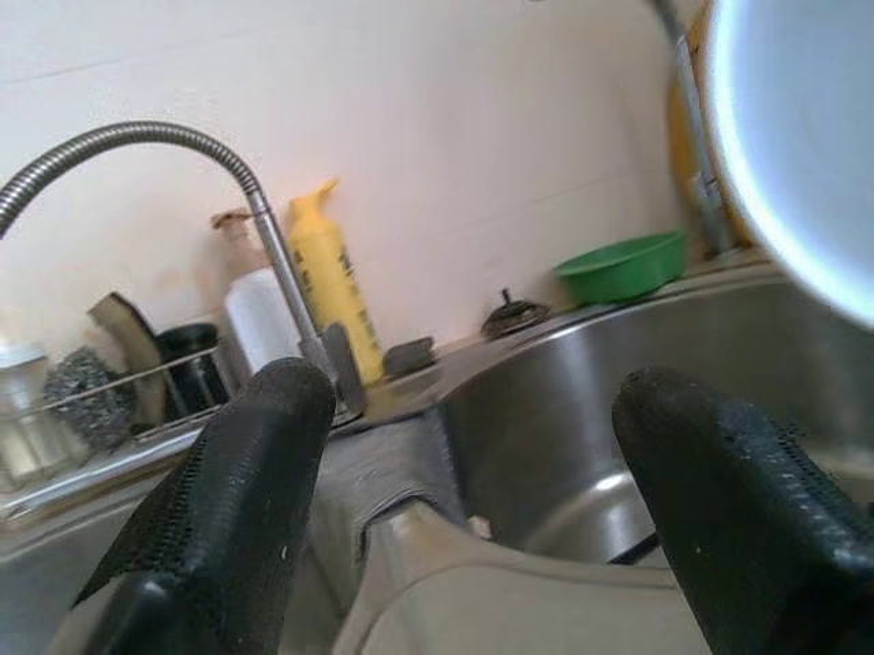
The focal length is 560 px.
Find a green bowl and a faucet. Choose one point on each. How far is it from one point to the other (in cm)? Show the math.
Green bowl: at (626, 269), depth: about 52.7 cm
Faucet: at (325, 348), depth: about 43.0 cm
Offset in the image plane: about 27.4 cm
Depth offset = 52.7 - 43.0 = 9.7 cm
Total distance = sqrt(offset in the image plane^2 + depth offset^2) = sqrt(27.4^2 + 9.7^2) = 29.1 cm
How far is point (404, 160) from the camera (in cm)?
58.2
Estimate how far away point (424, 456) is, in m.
0.36
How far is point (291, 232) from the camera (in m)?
0.53
